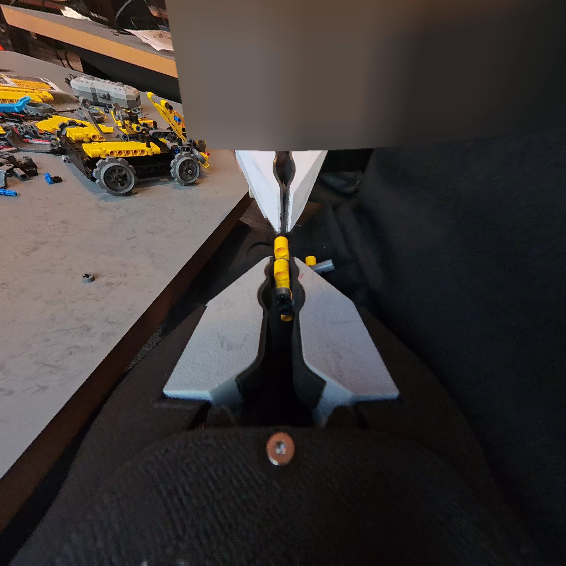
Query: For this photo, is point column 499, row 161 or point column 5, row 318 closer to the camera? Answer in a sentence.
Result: Comparing how far point column 499, row 161 and point column 5, row 318 are from the camera, the nearer is point column 499, row 161.
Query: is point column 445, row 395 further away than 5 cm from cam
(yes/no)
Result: yes
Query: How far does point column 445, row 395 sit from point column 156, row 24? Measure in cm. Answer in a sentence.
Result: Point column 445, row 395 lies at a distance from point column 156, row 24 of about 134.5 cm.
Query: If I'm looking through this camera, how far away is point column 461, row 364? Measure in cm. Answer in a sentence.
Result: Point column 461, row 364 lies at roughly 10.9 cm from the camera.
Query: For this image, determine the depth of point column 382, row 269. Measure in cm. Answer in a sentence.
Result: The distance from the camera to point column 382, row 269 is 15.6 cm.
